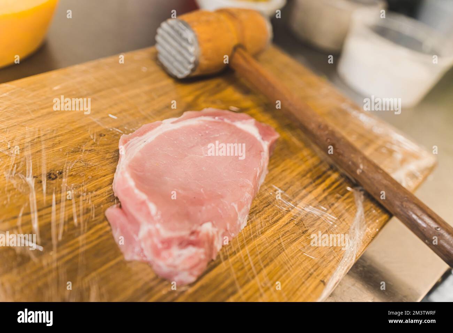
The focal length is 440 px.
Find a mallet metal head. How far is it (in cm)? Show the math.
Pixel: (209, 40)
Edges: (158, 53), (270, 24)
Apparent size = sqrt((270 - 158)^2 + (53 - 24)^2) = 116 px
Actual size ≈ 9.1 cm
Depth = focal length * actual size / apparent size = 440 * 9.1 / 116 = 34.5 cm
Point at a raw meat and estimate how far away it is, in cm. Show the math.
Pixel: (187, 188)
Edges: (132, 259), (244, 114)
Apparent size = sqrt((244 - 132)^2 + (259 - 114)^2) = 183 px
Actual size ≈ 10.9 cm
Depth = focal length * actual size / apparent size = 440 * 10.9 / 183 = 26.2 cm
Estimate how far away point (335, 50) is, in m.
0.491
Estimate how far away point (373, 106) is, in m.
0.426
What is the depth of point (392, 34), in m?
0.428
